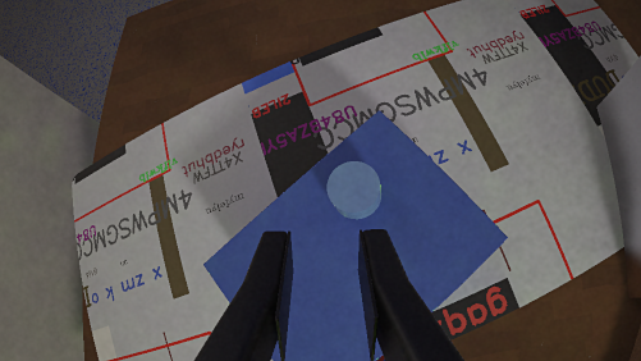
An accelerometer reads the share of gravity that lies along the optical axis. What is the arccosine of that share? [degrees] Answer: Approximately 21 deg.
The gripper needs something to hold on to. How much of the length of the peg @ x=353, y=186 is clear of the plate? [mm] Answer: Approximately 15 mm.
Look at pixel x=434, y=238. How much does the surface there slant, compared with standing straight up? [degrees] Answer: Approximately 90 deg.
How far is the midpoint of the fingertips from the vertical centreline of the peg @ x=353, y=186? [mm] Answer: Approximately 34 mm.
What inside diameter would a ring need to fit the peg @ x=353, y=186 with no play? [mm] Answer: Approximately 24 mm.
